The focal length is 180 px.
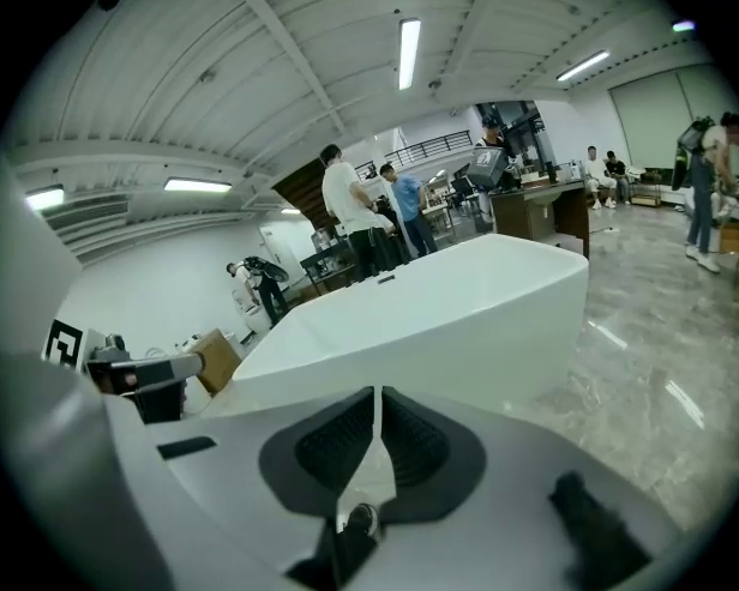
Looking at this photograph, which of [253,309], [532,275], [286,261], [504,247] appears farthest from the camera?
[286,261]

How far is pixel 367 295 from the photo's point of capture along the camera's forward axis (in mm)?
1033

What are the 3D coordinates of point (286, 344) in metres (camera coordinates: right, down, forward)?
(-0.497, 0.290, 1.008)

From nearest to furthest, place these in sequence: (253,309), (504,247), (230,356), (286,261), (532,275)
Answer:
1. (532,275)
2. (504,247)
3. (230,356)
4. (253,309)
5. (286,261)

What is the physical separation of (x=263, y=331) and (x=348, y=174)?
11.217 feet

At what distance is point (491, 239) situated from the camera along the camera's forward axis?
90.2 cm

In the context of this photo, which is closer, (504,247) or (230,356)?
(504,247)

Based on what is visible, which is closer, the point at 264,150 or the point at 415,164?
the point at 264,150

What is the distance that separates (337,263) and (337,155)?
99.64 inches

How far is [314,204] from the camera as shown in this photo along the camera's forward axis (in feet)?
14.90

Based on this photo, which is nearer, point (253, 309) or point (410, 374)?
point (410, 374)

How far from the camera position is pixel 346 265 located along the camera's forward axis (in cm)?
384.4

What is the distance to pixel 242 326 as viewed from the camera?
11.173 feet

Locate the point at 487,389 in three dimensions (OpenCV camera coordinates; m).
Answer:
(0.435, 0.345, 0.550)

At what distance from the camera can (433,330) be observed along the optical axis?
1.514 ft

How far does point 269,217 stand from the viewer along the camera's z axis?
5.04 m

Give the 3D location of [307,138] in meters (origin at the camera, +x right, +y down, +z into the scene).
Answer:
(-1.168, -2.928, 2.702)

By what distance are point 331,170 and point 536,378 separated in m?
1.96

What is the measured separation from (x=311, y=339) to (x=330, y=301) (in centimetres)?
29.7

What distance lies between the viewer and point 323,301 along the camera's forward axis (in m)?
1.18

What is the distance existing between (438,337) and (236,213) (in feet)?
16.37

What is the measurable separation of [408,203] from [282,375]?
2.64 metres

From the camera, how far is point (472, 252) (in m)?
0.84
